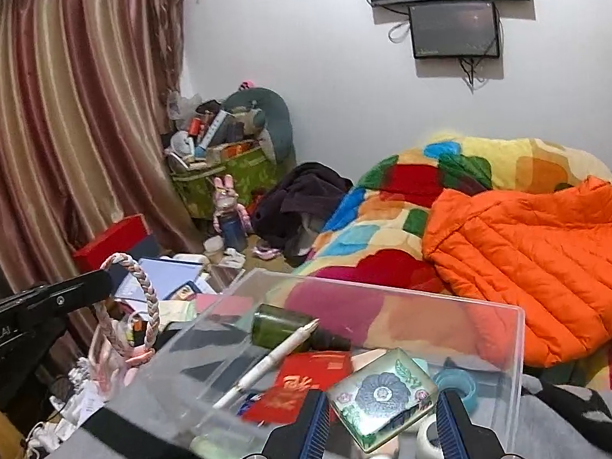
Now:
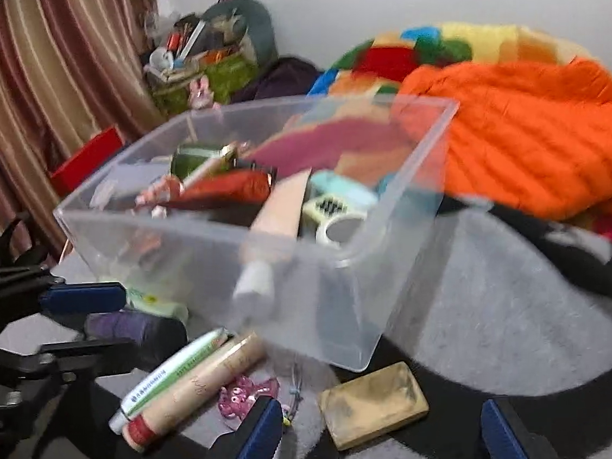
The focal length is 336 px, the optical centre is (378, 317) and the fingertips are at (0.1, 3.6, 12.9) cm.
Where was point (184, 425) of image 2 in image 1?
out of view
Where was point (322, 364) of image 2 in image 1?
out of view
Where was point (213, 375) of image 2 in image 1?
out of view
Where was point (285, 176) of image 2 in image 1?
[359, 348]
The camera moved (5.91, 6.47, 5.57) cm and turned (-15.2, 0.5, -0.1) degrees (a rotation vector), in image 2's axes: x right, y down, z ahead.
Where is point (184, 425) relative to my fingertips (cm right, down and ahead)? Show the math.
In image 1: out of view, so can't triangulate
Depth by eye ≈ 13.3 cm
Right of the camera ≈ -9.1 cm
Down from the camera ≈ 5.0 cm
From the fingertips = (right, down, depth) − fingertips = (-9.1, 5.0, 13.3) − (0.1, 3.6, 12.9) = (-9.2, 1.4, 0.4) cm
If I closed now, would that point be between the fingertips? no
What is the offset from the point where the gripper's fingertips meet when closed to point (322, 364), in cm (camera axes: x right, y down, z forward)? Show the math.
In image 1: out of view, so can't triangulate
Depth by eye ≈ 15.2 cm
Right of the camera = (x − centre x) × depth ÷ focal length = (322 − 378) × 15.2 ÷ 336 = -2.5 cm
Down from the camera = (y − centre y) × depth ÷ focal length = (364 − 317) × 15.2 ÷ 336 = 2.1 cm
From the fingertips = (right, down, depth) − fingertips = (-2.5, 2.1, 15.2) − (0.1, 3.6, 12.9) = (-2.6, -1.5, 2.3) cm
If I closed now, would that point be between the fingertips? no
